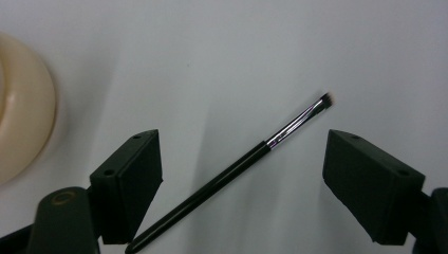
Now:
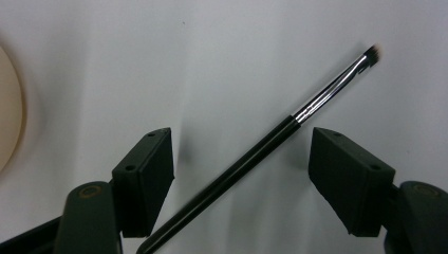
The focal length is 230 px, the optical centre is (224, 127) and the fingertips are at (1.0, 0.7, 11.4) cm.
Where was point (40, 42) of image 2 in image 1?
[76, 70]
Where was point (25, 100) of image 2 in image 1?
[56, 113]
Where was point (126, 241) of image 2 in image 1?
[105, 248]
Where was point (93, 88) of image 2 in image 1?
[111, 108]
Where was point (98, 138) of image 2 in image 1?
[109, 148]
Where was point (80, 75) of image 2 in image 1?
[103, 98]
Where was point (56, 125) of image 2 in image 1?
[76, 135]
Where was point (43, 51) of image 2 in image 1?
[78, 77]
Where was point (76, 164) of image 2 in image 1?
[87, 167]
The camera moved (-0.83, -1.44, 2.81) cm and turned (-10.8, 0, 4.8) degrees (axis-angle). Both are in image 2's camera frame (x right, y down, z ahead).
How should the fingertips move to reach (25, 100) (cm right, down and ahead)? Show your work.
Match in image 1: (56, 113)
Lens distortion: small
Corrected for the turn = (56, 113) rotated by (10.8, 0, -4.8) degrees = (50, 83)
Disparity in x = 50 − 25 = 25 px
Pixels from centre = 50 − 224 = -174 px
Depth = (focal length × move right − pixels from centre × move ahead) / disparity = (230 × (-0.83) − (-174) × 2.81) / 25 = (-190.9 − (-488.94)) / 25 = 298.04 / 25 = 11.9 cm
Right of the camera = (x − centre x) × depth / focal length = (25 − 224) × 11.9 / 230 = -10.3 cm
Down from the camera = (y − centre y) × depth / focal length = (100 − 127) × 11.9 / 230 = -1.4 cm
Offset = (right, down, depth) − fingertips = (-10.3, -1.4, 11.9) − (1.0, 0.7, 11.4) = (-11.3, -2.1, 0.5) cm
Between the fingers? no
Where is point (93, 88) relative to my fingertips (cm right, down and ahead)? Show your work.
Match in image 1: (111, 108)
Lens distortion: small
Corrected for the turn = (111, 108) rotated by (10.8, 0, -4.8) degrees = (105, 73)
Disparity in y = 73 − 88 = -15 px
Pixels from centre = 73 − 127 = -54 px
Depth = (focal length × move down − pixels from centre × move ahead) / disparity = (230 × (-1.44) − (-54) × 2.81) / (-15) = (-331.2 − (-151.74)) / (-15) = -179.46 / (-15) = 12.0 cm
Right of the camera = (x − centre x) × depth / focal length = (93 − 224) × 12.0 / 230 = -6.8 cm
Down from the camera = (y − centre y) × depth / focal length = (88 − 127) × 12.0 / 230 = -2.0 cm
Offset = (right, down, depth) − fingertips = (-6.8, -2.0, 12.0) − (1.0, 0.7, 11.4) = (-7.8, -2.7, 0.6) cm
Between the fingers? no
